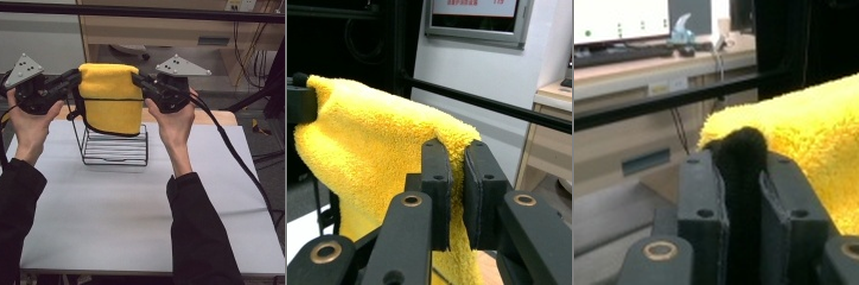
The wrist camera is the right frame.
The 3D distance between the surface at x=781, y=6 and the surface at x=842, y=127 comes to 4 feet.
The distance from the camera to the surface at x=668, y=79 is 5 feet.
The Euclidean distance from the surface at x=833, y=249 to the surface at x=668, y=79 measures 5 feet.
In camera coordinates, the surface at x=781, y=6 has a depth of 5 feet.
Measured from the camera, the farther of the surface at x=709, y=265 and the surface at x=699, y=56 is the surface at x=699, y=56.
